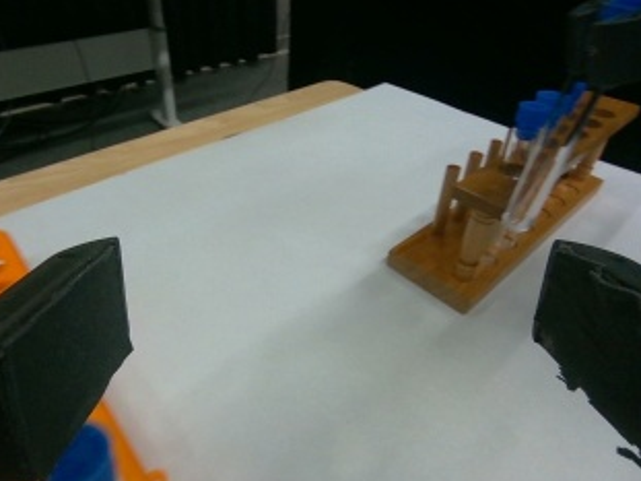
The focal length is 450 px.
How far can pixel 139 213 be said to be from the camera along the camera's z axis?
36.6 centimetres

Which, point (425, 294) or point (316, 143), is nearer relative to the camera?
point (425, 294)

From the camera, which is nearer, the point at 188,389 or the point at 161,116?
the point at 188,389

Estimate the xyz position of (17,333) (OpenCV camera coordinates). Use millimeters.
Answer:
(-41, 13, 57)

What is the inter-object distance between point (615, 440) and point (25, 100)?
7.339 ft

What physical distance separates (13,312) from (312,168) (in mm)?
397

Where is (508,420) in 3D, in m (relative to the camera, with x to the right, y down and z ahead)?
(0.102, 0.098, 0.250)

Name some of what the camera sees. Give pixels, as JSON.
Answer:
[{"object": "wooden rack", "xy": [499, 226]}]

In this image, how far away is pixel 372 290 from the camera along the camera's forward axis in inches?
12.55

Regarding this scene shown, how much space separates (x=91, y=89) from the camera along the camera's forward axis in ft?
6.584

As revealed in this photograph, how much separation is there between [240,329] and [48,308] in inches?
8.76

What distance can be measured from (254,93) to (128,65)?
0.678 metres

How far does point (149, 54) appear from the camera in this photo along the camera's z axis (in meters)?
1.700

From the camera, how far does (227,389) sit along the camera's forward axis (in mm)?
247

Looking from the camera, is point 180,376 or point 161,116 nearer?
point 180,376

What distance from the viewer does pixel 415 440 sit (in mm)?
235

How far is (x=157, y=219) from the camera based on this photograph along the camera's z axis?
0.361m

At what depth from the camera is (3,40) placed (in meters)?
1.541
